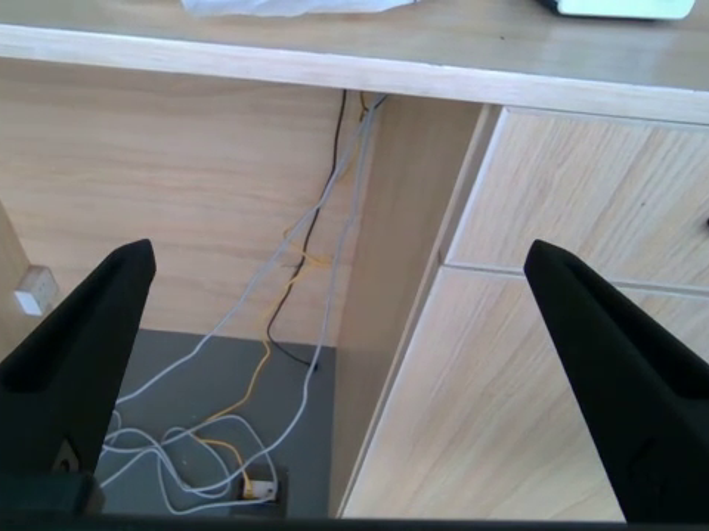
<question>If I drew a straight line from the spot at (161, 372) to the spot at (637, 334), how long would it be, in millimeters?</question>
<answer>About 1227 millimeters.</answer>
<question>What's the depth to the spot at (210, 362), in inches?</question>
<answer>It's 47.7 inches away.</answer>
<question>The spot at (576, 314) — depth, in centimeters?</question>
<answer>Roughly 11.4 centimeters from the viewpoint.</answer>
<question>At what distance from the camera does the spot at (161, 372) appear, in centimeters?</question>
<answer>The camera is 117.9 centimeters from the spot at (161, 372).</answer>
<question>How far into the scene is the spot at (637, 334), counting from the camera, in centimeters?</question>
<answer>Roughly 10.3 centimeters from the viewpoint.</answer>
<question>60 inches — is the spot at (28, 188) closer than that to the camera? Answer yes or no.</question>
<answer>yes</answer>
